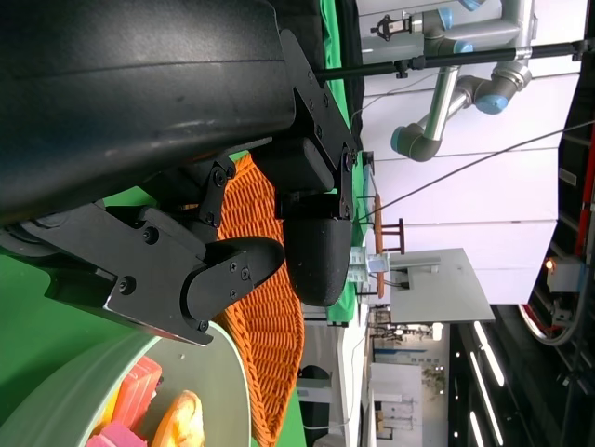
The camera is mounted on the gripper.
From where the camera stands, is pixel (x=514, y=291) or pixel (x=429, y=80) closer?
pixel (x=429, y=80)
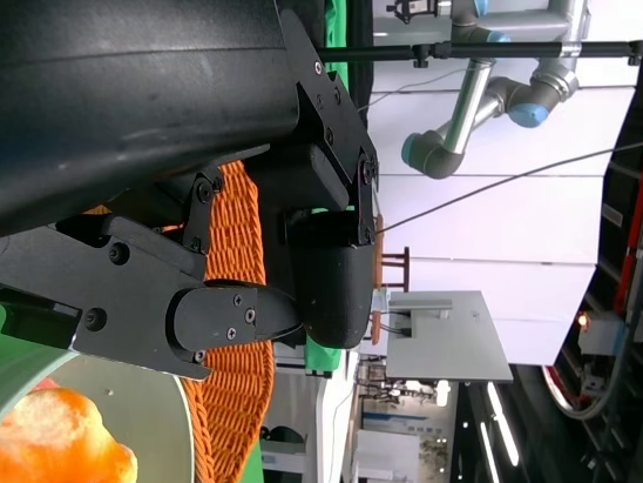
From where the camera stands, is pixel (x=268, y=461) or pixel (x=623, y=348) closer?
pixel (x=268, y=461)
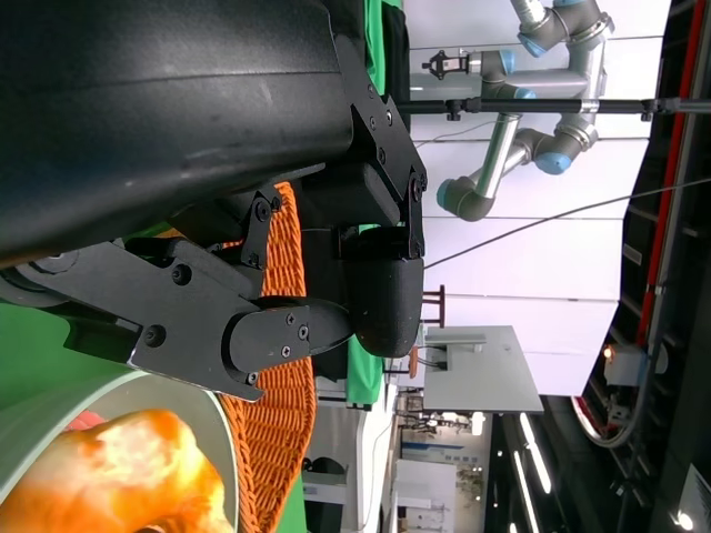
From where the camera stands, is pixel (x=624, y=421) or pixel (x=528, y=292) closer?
pixel (x=528, y=292)
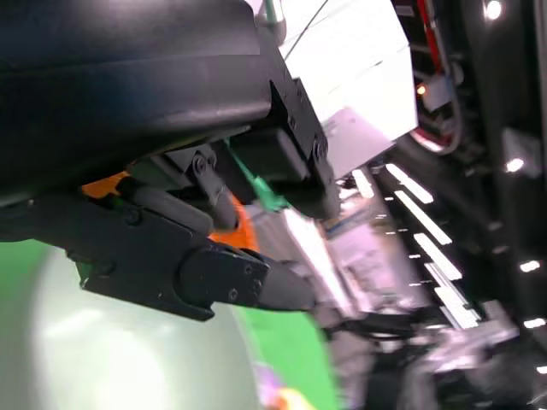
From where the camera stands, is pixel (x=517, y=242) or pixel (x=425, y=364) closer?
pixel (x=425, y=364)
